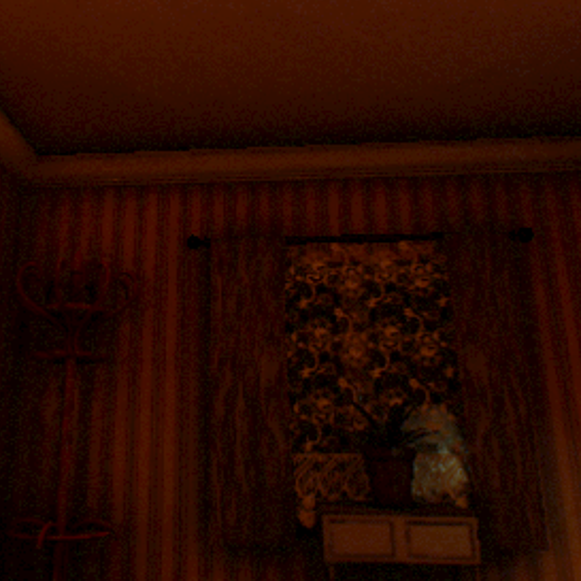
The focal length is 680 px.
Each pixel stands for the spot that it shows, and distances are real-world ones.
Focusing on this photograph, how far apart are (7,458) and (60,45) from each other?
8.78 ft

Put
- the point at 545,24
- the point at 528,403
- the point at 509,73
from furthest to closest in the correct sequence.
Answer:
the point at 528,403 → the point at 509,73 → the point at 545,24

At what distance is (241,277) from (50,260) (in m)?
1.39

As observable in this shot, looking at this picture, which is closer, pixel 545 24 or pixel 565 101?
pixel 545 24

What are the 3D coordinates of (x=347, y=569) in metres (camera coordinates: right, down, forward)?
(0.31, 1.63, 4.32)

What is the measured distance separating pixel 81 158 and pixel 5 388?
1676mm

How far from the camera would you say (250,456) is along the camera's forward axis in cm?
433

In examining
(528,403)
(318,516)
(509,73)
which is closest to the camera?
(509,73)

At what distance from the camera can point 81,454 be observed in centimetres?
441

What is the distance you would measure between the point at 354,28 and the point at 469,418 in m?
2.42

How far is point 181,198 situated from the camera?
4.78 meters

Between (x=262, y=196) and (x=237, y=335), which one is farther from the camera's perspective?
(x=262, y=196)

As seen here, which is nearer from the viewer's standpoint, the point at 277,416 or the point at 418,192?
the point at 277,416

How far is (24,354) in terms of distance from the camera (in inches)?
179

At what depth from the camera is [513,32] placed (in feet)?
11.6

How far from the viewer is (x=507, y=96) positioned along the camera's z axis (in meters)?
4.21

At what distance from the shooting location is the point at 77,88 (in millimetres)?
3829

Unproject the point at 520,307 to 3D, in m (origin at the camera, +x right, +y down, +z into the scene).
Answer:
(1.45, 0.08, 4.66)

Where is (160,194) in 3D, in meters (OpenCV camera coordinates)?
(-0.95, -0.70, 4.79)

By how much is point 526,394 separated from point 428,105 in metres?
1.87

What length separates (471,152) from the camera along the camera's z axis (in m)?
4.79

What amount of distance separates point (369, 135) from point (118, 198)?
1828 mm

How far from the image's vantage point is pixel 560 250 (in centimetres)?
474
